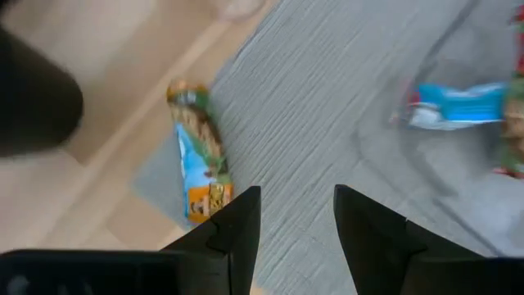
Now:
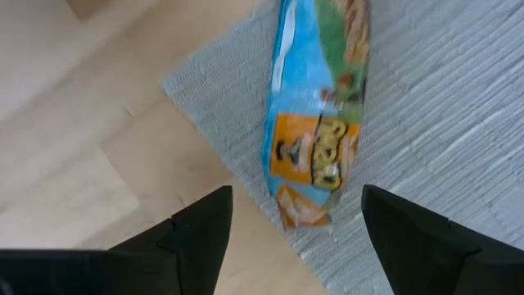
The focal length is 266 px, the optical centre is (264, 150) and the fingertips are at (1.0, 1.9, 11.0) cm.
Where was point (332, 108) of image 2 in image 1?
[213, 179]
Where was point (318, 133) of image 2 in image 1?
[211, 193]
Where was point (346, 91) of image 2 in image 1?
[215, 170]
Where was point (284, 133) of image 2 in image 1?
[193, 197]
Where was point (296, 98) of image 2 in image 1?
[194, 178]
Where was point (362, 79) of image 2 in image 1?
[221, 163]
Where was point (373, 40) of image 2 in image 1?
[224, 142]
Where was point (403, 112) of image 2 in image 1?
[253, 174]
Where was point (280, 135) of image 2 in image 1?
[191, 199]
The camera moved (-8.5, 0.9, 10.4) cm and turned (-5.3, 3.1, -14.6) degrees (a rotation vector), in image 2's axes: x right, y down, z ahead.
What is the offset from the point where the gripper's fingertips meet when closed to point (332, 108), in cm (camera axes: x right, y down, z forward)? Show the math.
Same point in image 1: (213, 179)
Lens distortion: small
Without the rotation = (213, 179) rotated by (5.3, -3.1, 14.6) degrees = (196, 139)
Parallax in x = 196 - 332 = -136 px
Pixels from centre = 196 - 264 = -68 px
Depth = (focal length * move right - pixels from centre * move ahead) / parallax = (266 * (-8.5) - (-68) * 10.4) / (-136) = (-2261 - (-707.2)) / (-136) = -1553.8 / (-136) = 11.4 cm
Right of the camera = (x - centre x) * depth / focal length = (332 - 264) * 11.4 / 266 = 2.9 cm
Down from the camera = (y - centre y) * depth / focal length = (108 - 150) * 11.4 / 266 = -1.8 cm
Offset = (right, down, depth) - fingertips = (2.9, -1.8, 11.4) - (1.0, 1.9, 11.0) = (1.9, -3.7, 0.4) cm
Between the fingers? no
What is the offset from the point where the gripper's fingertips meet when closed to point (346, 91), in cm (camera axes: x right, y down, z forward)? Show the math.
Same point in image 1: (215, 170)
Lens distortion: small
Without the rotation = (215, 170) rotated by (5.3, -3.1, 14.6) degrees = (200, 131)
Parallax in x = 200 - 346 = -146 px
Pixels from centre = 200 - 264 = -64 px
Depth = (focal length * move right - pixels from centre * move ahead) / parallax = (266 * (-8.5) - (-64) * 10.4) / (-146) = (-2261 - (-665.6)) / (-146) = -1595.4 / (-146) = 10.9 cm
Right of the camera = (x - centre x) * depth / focal length = (346 - 264) * 10.9 / 266 = 3.4 cm
Down from the camera = (y - centre y) * depth / focal length = (91 - 150) * 10.9 / 266 = -2.4 cm
Offset = (right, down, depth) - fingertips = (3.4, -2.4, 10.9) - (1.0, 1.9, 11.0) = (2.4, -4.3, -0.1) cm
Between the fingers? no
